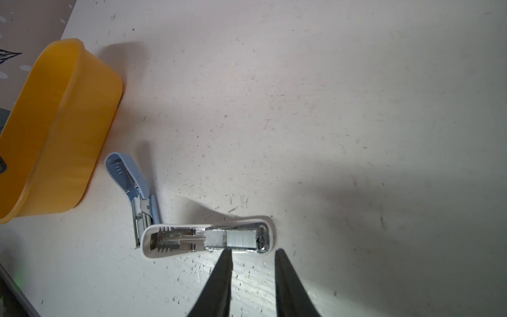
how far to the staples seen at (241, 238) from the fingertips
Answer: ~6.2 cm
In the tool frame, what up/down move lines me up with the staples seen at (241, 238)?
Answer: down by 4.1 cm
